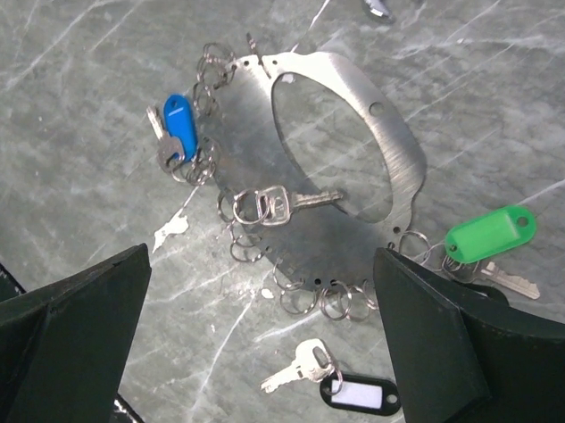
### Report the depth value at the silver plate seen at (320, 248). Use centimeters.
About 24.1 cm from the camera.

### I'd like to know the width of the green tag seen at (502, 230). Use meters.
Best guess: 0.022 m.

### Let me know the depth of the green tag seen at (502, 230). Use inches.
Close to 8.5 in.

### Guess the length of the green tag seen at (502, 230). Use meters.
Best guess, 0.049 m.

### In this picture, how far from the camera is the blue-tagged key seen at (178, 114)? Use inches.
10.7 in.

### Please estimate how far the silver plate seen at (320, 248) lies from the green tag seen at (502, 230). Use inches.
Roughly 4.0 in.

